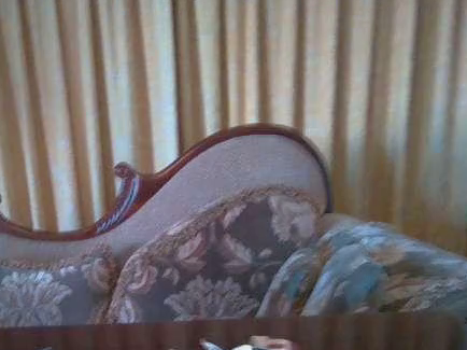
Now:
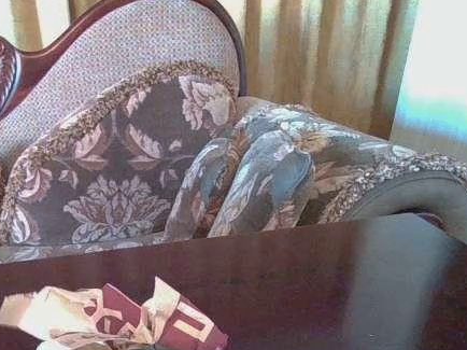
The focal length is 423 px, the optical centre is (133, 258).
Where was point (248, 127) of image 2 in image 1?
[331, 240]
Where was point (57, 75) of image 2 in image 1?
[167, 193]
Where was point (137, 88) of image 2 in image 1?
[234, 205]
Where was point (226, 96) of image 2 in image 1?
[313, 213]
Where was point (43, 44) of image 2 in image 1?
[157, 169]
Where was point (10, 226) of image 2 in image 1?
[118, 312]
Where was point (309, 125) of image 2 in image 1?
[389, 240]
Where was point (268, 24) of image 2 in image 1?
[355, 151]
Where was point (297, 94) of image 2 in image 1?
[386, 211]
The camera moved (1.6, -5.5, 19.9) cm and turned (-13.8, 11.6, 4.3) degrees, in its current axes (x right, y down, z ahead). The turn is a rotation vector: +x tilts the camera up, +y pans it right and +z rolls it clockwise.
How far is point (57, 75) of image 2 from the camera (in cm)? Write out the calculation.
Same point in image 1: (167, 193)
Lens distortion: small
Corrected for the turn = (167, 193) rotated by (13.8, -11.6, -4.3) degrees = (71, 82)
Shift in x = 71 − 57 = 14 px
Pixels from centre = 71 − 133 = -62 px
Depth = (focal length × move right − pixels from centre × move ahead) / shift = (423 × 1.6 − (-62) × 19.9) / 14 = (676.8 − (-1233.8)) / 14 = 1910.6 / 14 = 136.5 cm
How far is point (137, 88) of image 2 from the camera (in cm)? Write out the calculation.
Same point in image 1: (234, 205)
Lens distortion: small
Corrected for the turn = (234, 205) rotated by (13.8, -11.6, -4.3) degrees = (141, 94)
Shift in y = 94 − 88 = 6 px, too small to triangulate
Depth ≈ 118.8 cm
